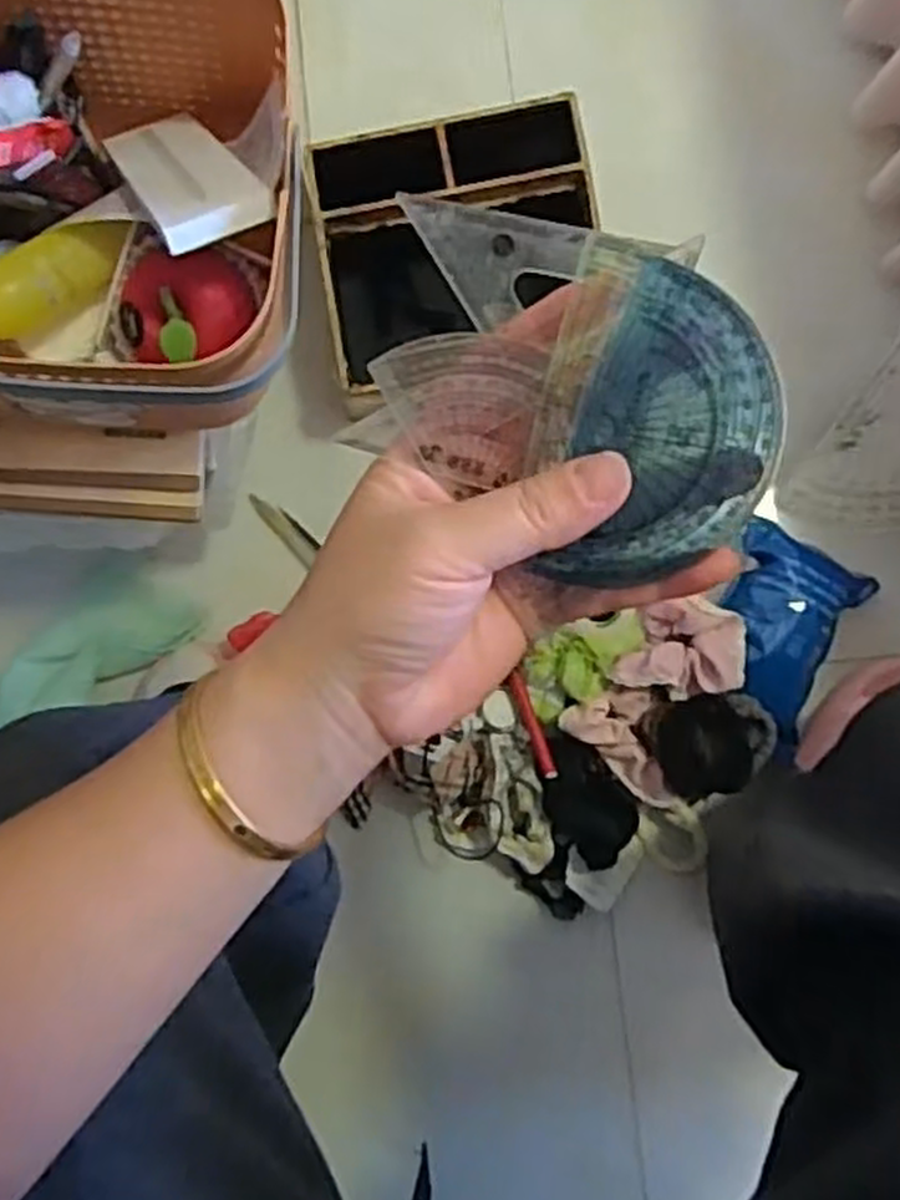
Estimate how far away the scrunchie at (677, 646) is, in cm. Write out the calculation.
Edge pixels: (610, 670), (744, 670)
True span ≈ 9.9 cm
Span in the image = 744 - 610 = 134 px
Focal length ≈ 960 px
Depth = focal length * true span / span in the image = 960 * 9.9 / 134 = 70.9 cm
